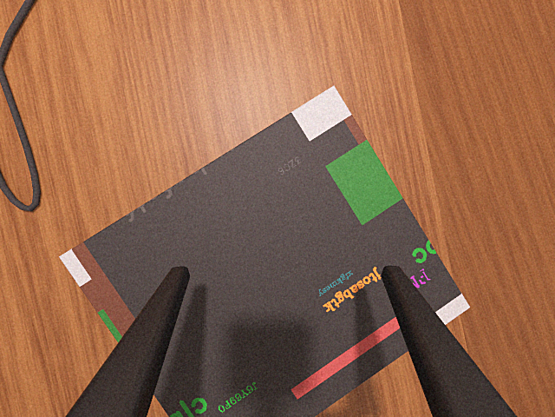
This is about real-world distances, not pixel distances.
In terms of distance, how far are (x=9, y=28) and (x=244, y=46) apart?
0.160 metres

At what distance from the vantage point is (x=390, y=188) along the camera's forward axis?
0.554 ft

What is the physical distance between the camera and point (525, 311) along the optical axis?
218 mm

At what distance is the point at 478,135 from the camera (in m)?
0.214

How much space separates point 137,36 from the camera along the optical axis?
0.636 ft

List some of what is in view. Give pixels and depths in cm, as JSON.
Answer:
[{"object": "box", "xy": [270, 270], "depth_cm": 16.4}]

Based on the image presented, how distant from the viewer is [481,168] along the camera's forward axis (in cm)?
21.4

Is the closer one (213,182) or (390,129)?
(213,182)

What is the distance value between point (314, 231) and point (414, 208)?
0.096 meters

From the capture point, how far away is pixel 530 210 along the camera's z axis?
0.714 feet

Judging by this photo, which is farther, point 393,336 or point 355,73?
point 355,73

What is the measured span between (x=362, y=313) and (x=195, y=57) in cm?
21.2

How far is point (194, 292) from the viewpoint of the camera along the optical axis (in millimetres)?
161

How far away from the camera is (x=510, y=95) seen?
21.6 cm

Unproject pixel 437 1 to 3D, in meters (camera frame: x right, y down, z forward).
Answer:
(0.127, -0.164, 0.211)

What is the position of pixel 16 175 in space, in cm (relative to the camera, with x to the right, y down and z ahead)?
(-18.4, -2.3, 18.9)

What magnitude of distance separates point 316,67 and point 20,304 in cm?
27.6
